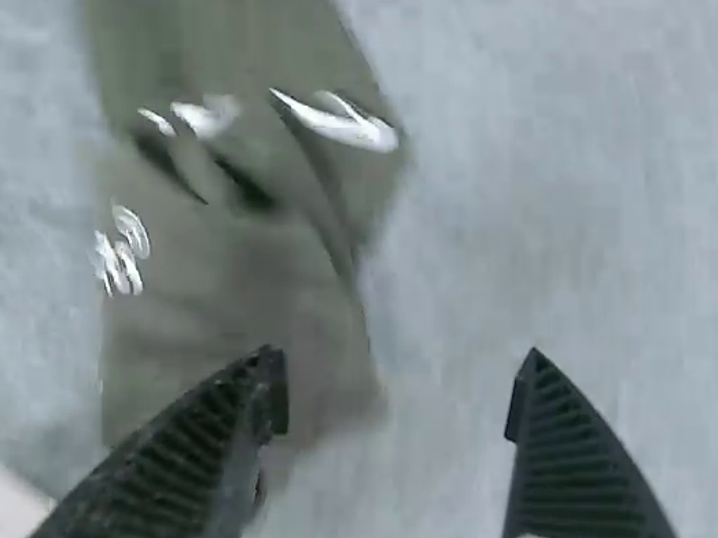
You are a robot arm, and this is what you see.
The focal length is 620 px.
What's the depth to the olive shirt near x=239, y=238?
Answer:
Roughly 27cm
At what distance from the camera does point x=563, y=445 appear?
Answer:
Roughly 10cm
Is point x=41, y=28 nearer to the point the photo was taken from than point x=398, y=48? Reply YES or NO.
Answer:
YES
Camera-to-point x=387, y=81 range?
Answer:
Roughly 28cm
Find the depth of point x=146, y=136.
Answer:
Roughly 25cm
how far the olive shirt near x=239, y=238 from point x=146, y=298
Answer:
Roughly 5cm
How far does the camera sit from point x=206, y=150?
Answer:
Roughly 26cm
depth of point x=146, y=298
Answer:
Roughly 26cm
